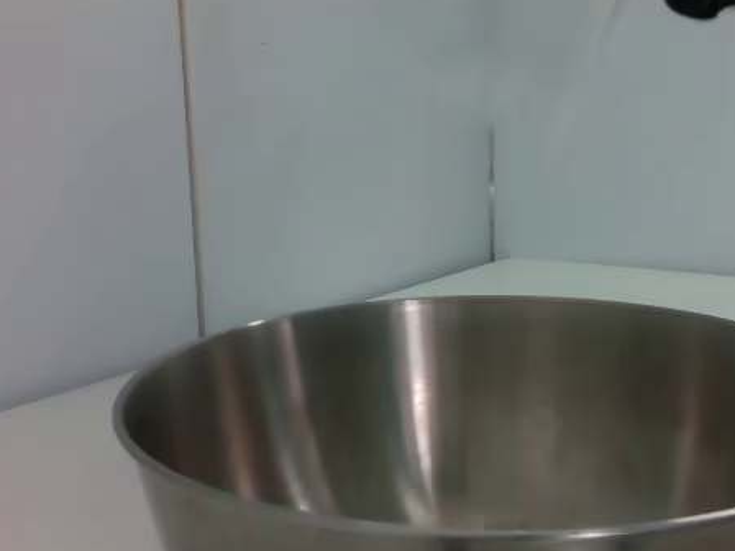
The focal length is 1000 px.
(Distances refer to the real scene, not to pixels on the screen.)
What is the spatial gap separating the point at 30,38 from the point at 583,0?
51.4cm

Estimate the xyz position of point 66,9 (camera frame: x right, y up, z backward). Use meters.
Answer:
(-0.174, 0.154, -0.583)

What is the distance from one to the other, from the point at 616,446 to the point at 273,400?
0.424 feet

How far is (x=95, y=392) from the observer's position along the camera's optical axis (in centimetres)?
60.8

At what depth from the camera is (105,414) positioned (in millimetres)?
565

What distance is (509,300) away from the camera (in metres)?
0.405

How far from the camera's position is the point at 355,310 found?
395 mm

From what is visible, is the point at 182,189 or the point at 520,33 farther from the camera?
the point at 520,33

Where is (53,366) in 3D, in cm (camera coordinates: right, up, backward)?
(-19.0, -5.5, -60.6)

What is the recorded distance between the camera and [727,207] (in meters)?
0.855

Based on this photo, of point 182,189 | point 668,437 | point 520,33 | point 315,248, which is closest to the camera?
point 668,437

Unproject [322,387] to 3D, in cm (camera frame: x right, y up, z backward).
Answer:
(-1.7, -4.3, -38.0)

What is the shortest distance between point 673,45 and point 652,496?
58.5cm

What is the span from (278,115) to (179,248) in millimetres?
130

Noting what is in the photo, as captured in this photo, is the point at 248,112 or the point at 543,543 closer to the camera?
the point at 543,543

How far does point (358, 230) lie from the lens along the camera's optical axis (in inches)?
32.32

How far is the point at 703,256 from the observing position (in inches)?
34.49

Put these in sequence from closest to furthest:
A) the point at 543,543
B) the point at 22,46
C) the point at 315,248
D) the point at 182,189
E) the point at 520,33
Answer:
the point at 543,543 → the point at 22,46 → the point at 182,189 → the point at 315,248 → the point at 520,33

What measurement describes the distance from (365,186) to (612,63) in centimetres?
25.6

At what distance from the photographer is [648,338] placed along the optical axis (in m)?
0.377

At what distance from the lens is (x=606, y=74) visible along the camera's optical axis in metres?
0.895

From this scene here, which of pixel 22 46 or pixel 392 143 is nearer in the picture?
pixel 22 46

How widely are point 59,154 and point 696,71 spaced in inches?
20.98
